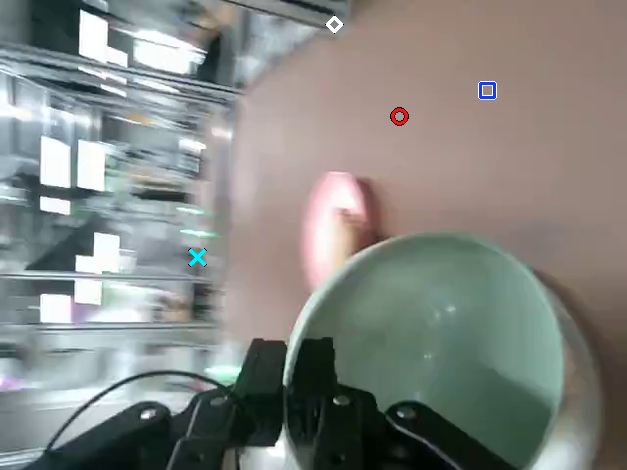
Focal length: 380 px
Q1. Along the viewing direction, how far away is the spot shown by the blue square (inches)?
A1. 13.1 in

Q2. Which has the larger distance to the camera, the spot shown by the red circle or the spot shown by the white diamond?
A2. the spot shown by the white diamond

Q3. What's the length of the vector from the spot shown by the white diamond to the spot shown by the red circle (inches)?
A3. 11.9 in

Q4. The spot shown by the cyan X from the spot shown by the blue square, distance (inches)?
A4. 150.1 in

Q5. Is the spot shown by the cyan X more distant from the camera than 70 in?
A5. yes

